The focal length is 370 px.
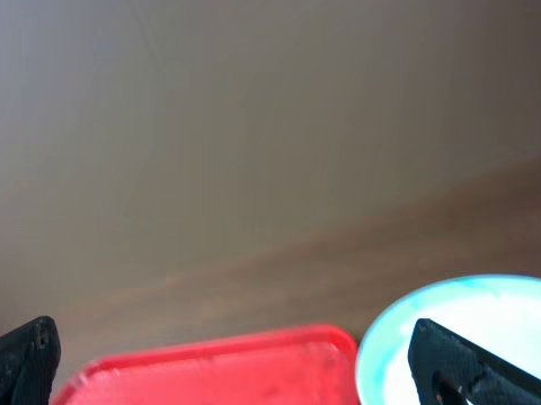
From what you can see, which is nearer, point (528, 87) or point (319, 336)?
point (319, 336)

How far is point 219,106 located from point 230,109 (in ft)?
0.061

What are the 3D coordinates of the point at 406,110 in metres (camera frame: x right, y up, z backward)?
(0.194, 0.133, -0.546)

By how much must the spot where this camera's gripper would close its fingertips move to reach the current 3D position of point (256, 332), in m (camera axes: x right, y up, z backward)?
(-0.009, -0.127, -0.360)

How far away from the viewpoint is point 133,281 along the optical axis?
738 mm

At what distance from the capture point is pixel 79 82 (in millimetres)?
571

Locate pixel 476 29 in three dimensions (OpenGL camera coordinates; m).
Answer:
(0.263, 0.223, -0.495)

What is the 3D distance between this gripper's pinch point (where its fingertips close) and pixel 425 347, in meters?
0.047

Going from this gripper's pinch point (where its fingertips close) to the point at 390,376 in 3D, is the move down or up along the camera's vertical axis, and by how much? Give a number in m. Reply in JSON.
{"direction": "down", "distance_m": 0.111}

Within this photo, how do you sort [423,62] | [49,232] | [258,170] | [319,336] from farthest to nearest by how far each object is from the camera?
[49,232], [258,170], [423,62], [319,336]

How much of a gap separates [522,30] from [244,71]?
0.361m

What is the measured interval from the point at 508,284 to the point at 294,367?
8.19 inches

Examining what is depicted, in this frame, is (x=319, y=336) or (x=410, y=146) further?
(x=410, y=146)

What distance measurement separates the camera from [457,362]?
8.0 centimetres

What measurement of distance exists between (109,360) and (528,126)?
26.46 inches

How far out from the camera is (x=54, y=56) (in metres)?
0.557

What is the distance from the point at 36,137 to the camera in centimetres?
62.2

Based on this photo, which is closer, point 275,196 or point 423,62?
point 423,62

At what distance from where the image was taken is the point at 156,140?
0.601 m

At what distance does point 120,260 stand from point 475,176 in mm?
648

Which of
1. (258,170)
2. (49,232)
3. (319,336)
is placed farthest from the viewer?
(49,232)

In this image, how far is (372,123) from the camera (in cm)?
55.8

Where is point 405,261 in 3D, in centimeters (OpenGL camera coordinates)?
(16.5, -7.3, -47.0)

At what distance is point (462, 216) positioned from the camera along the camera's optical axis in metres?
0.510

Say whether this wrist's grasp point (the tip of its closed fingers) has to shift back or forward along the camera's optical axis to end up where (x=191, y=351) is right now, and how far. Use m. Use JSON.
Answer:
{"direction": "forward", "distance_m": 0.353}

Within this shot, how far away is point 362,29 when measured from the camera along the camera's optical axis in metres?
0.504

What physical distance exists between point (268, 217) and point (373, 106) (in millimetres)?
245
